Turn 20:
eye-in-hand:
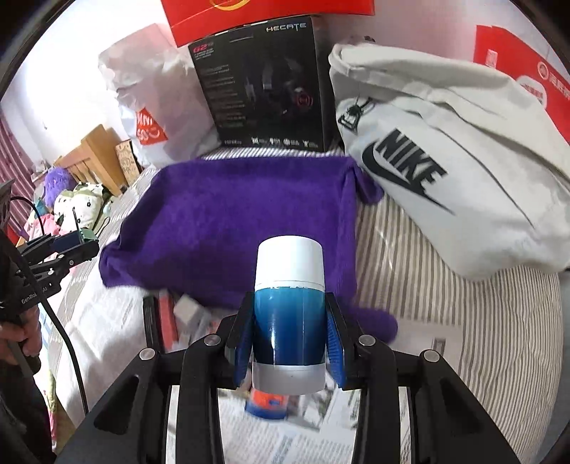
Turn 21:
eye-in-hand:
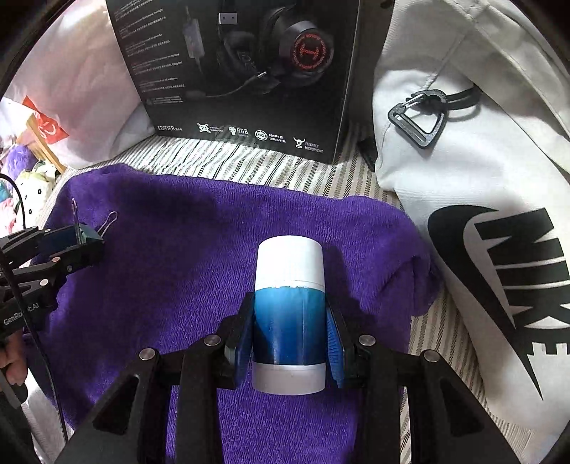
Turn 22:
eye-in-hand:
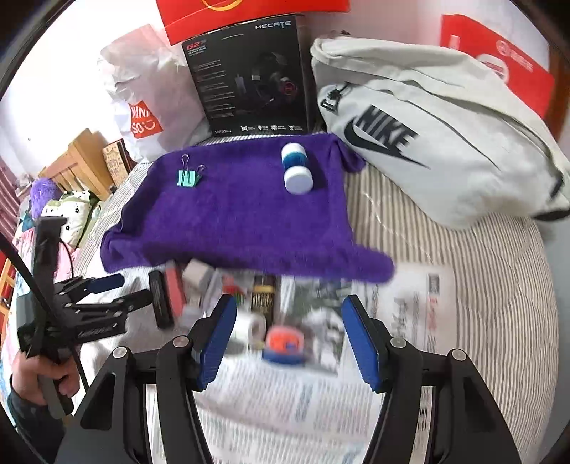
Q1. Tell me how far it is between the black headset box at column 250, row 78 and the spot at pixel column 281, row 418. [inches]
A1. 18.2 in

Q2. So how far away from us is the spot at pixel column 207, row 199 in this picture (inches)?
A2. 12.1 in

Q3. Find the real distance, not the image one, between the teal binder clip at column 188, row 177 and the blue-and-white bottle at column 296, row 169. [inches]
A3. 7.4 in

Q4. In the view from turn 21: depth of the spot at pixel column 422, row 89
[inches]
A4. 3.5 in

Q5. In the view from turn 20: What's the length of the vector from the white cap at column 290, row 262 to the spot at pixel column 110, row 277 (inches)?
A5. 12.4 in

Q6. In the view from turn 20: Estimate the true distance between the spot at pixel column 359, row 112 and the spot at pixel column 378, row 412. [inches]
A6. 12.3 in

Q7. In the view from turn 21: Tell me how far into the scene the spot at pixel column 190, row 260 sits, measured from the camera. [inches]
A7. 5.4 in

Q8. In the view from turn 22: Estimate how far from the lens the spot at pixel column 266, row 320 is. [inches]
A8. 7.8 in

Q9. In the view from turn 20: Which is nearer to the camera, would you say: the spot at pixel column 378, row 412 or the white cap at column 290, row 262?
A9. the spot at pixel column 378, row 412

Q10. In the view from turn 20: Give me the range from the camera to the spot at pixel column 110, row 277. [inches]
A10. 9.8 in

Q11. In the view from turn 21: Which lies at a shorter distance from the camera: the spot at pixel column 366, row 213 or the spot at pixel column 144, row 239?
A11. the spot at pixel column 366, row 213

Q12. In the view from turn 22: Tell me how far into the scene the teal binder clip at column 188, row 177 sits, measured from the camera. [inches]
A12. 12.7 in

